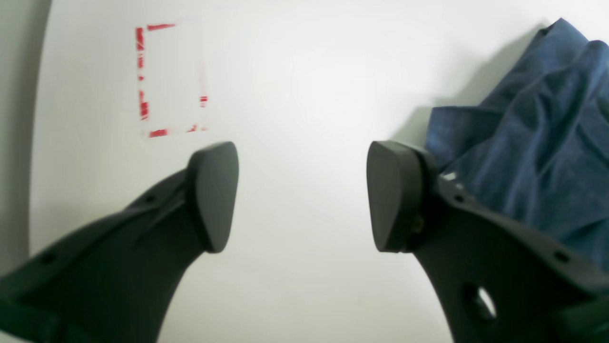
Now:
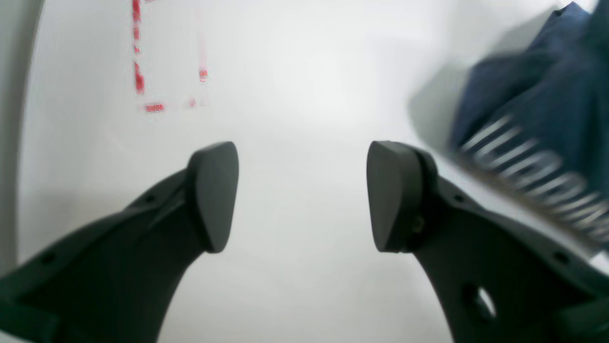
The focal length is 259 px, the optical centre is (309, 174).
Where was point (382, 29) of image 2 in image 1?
[369, 52]
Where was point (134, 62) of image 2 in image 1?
[138, 89]
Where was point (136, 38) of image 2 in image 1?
[140, 67]
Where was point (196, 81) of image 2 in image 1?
[197, 106]
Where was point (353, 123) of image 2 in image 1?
[345, 140]
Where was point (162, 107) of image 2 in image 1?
[165, 132]
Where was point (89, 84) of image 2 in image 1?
[96, 111]
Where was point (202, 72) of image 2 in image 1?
[203, 98]
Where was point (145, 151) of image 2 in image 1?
[150, 173]
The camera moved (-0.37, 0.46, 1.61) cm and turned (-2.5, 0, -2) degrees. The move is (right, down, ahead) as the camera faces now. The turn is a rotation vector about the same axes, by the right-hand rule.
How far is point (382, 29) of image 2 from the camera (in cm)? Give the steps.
Match in image 1: (369, 52)
Lens distortion: small
Corrected for the turn = (369, 52) rotated by (2.5, 0, 2) degrees = (375, 40)
Disparity in y = 40 - 29 = 11 px
Pixels from centre = 40 - 174 = -134 px
Depth = (focal length * move down - pixels from centre * move ahead) / disparity = (259 * 0.46 - (-134) * 1.61) / 11 = (119.14 - (-215.74)) / 11 = 334.88 / 11 = 30.4 cm
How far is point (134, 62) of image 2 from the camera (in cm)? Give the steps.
Match in image 1: (138, 89)
Lens distortion: small
Corrected for the turn = (138, 89) rotated by (2.5, 0, 2) degrees = (139, 70)
Disparity in y = 70 - 62 = 8 px, too small to triangulate
Depth ≈ 32.3 cm
